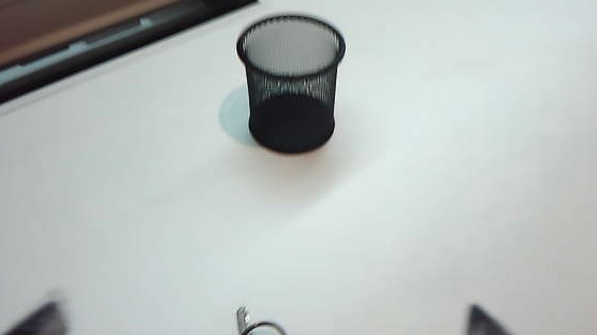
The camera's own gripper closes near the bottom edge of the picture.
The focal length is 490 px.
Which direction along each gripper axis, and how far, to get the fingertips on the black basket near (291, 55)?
0.011 m left; 0.083 m down; 0.367 m forward
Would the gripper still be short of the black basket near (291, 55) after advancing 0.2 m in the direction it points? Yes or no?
Yes
